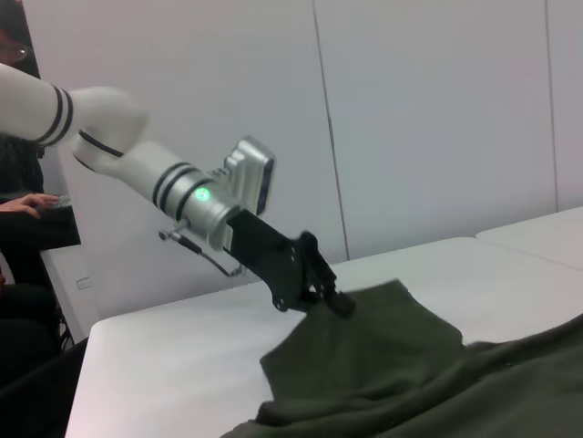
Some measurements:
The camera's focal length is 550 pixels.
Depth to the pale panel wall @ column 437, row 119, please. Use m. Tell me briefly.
Around 0.941 m.
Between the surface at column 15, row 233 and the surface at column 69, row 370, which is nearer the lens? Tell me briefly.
Looks like the surface at column 69, row 370.
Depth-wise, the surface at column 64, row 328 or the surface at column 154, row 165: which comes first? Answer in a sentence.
The nearer one is the surface at column 154, row 165.
